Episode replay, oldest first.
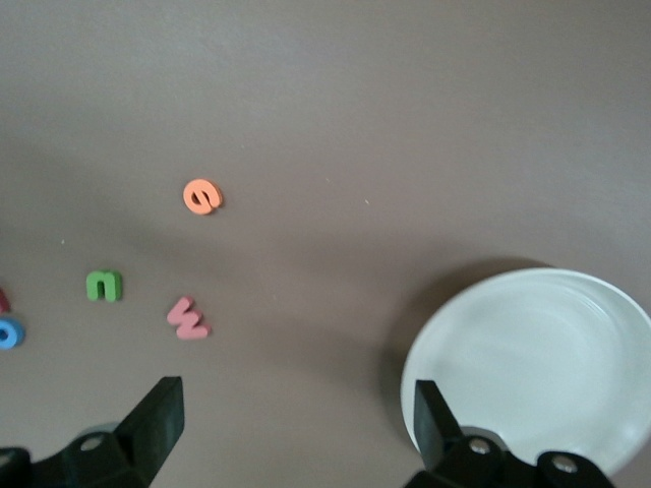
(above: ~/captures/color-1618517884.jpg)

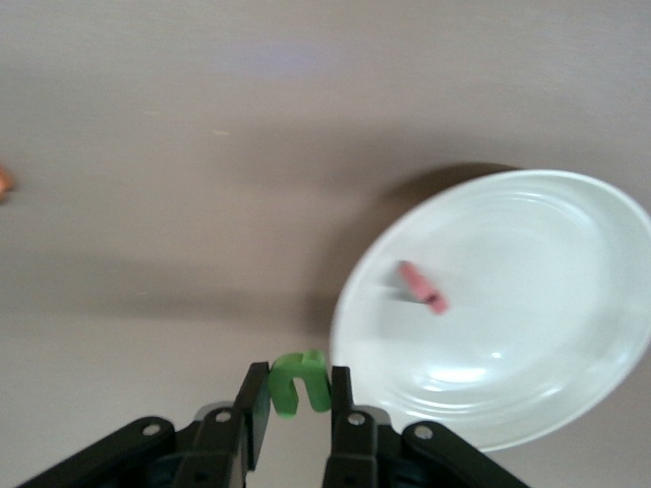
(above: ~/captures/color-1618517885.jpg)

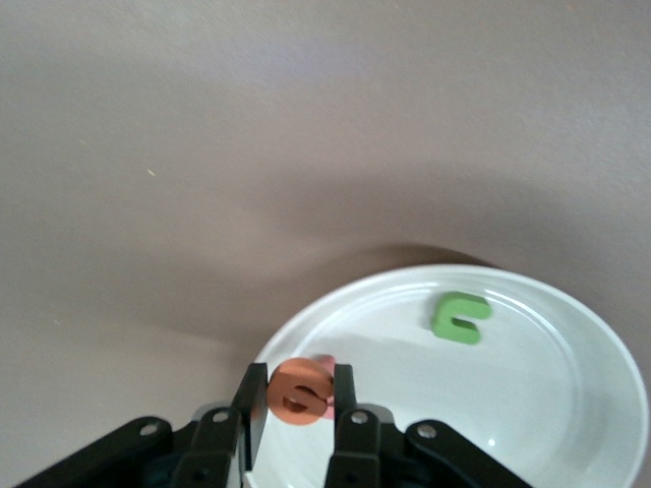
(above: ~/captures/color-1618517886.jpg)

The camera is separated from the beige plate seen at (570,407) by 20 centimeters.
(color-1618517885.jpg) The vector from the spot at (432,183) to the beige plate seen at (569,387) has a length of 18 centimeters.
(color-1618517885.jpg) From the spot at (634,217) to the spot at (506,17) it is 12 centimeters.
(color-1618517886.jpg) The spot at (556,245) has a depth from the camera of 19 centimeters.
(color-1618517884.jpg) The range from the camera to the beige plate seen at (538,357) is 32 centimeters.
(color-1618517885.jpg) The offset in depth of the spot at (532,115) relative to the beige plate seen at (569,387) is -6 centimeters.
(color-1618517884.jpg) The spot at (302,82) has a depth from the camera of 28 centimeters.
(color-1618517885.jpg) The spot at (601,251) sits 23 centimeters from the camera.
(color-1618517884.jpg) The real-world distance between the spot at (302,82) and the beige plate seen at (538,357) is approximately 28 centimeters.
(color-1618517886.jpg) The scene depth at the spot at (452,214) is 18 centimeters.
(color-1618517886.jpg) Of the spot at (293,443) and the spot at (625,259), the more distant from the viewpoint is the spot at (293,443).
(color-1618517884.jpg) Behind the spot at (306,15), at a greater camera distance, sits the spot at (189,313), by 5 centimeters.
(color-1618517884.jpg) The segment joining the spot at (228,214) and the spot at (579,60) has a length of 27 centimeters.
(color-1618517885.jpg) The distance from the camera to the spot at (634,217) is 21 centimeters.
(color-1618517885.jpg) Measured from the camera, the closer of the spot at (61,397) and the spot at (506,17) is the spot at (506,17).
